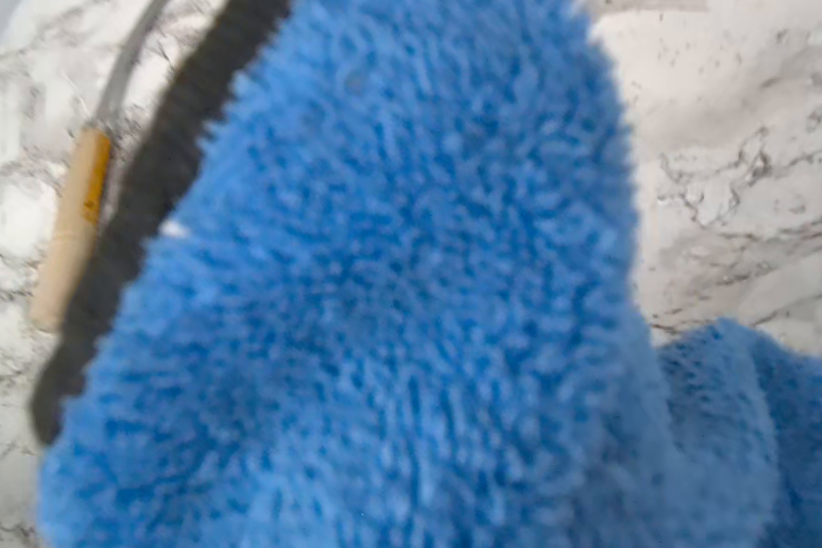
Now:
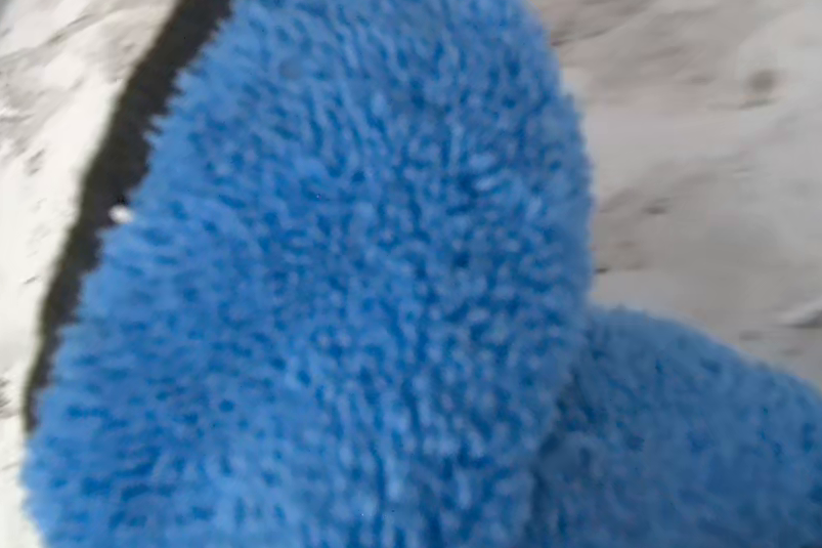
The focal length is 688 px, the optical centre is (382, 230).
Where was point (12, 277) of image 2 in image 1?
hidden
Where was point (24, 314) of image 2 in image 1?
hidden
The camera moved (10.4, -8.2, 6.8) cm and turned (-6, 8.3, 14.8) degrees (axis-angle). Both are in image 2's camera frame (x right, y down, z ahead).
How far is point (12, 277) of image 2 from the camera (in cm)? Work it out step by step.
In image 1: hidden, so can't triangulate
Depth by eye ~ 22.2 cm
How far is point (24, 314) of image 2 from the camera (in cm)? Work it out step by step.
In image 1: hidden, so can't triangulate
Depth by eye ~ 21.6 cm
